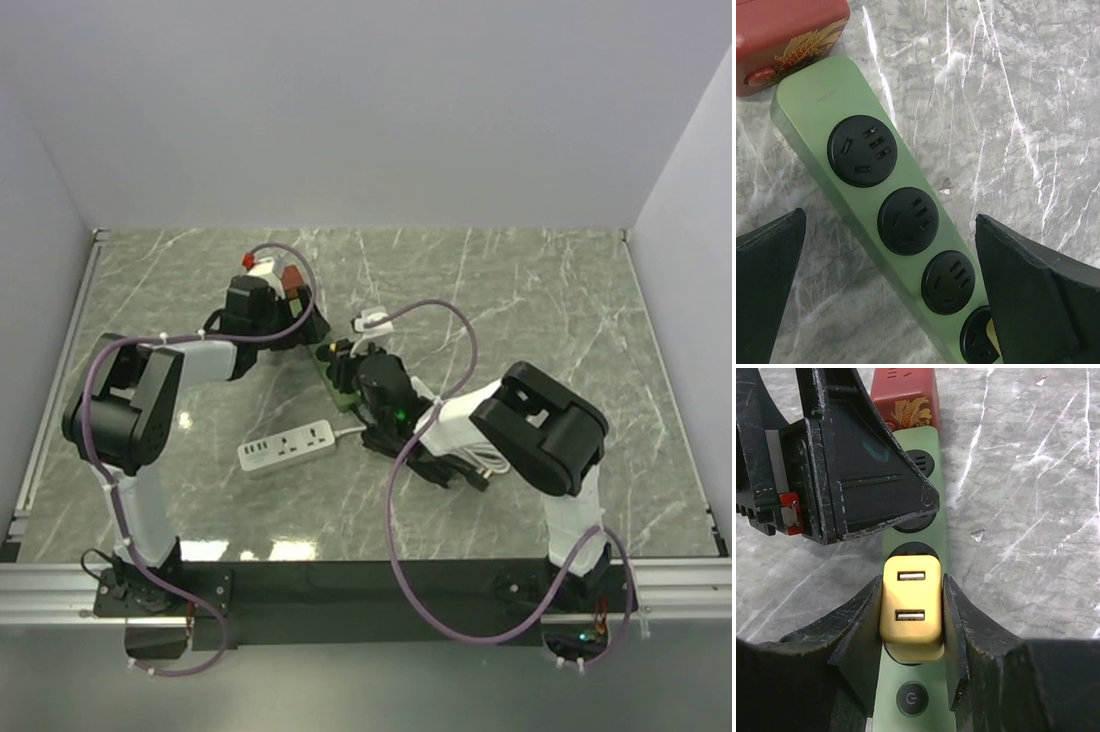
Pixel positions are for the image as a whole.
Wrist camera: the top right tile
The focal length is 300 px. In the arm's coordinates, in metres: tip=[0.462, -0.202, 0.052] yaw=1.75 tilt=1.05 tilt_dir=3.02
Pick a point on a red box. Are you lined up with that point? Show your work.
Red box: pixel (757, 38)
Spot straight below the gripper: (887, 219)
Offset right in the picture ≈ -0.064 m
Offset up in the picture ≈ 0.066 m
Picture right, in the arm's axes = (cos(yaw), sin(yaw)) = (cos(1.75), sin(1.75)) = (-0.178, 0.984)
Picture up, in the arm's axes = (-sin(yaw), cos(yaw)) = (-0.984, -0.178)
Move = offset right × picture right + offset up × picture up = -0.064 × (-0.178, 0.984) + 0.066 × (-0.984, -0.178) = (-0.054, -0.075) m
Target = tip + move = (0.462, -0.202) + (-0.054, -0.075) = (0.408, -0.277) m
Distance to move = √((-0.054)² + (-0.075)²) = 0.092 m
Lined up (within 0.02 m)? 0.092 ≥ 0.02, so no
